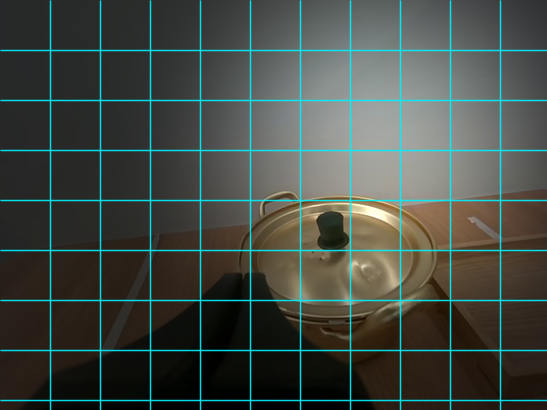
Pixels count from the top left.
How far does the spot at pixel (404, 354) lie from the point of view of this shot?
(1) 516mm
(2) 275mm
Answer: 2
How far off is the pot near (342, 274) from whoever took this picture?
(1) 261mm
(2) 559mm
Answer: 1
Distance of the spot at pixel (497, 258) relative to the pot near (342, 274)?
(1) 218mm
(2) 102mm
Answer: 1
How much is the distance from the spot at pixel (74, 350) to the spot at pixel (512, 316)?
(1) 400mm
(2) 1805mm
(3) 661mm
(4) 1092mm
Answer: 1
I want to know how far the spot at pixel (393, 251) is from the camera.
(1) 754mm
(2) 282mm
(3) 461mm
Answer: 2
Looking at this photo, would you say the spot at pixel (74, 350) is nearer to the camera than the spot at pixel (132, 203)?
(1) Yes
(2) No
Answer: 1
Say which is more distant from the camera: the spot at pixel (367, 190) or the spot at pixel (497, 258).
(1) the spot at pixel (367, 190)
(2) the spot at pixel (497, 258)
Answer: 1
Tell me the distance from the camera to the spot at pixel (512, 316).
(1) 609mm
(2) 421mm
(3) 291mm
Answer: 3
